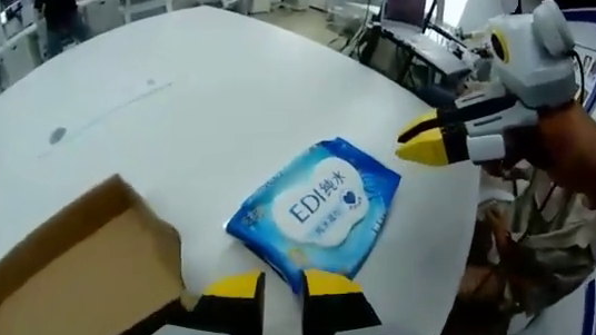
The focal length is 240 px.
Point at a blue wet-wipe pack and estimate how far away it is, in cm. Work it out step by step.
Position in the image: (317, 207)
Endpoints: (278, 172), (369, 253)
Span in the image = sqrt((369 - 278)**2 + (253 - 172)**2) = 122 px
Real span ~ 12.2 cm
Depth = focal length * real span / span in the image = 240 * 12.2 / 122 = 24.0 cm
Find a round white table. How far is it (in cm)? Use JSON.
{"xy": [197, 91], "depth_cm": 38.0}
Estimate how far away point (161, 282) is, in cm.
12.5
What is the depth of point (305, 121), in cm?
36.4
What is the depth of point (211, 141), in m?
0.31
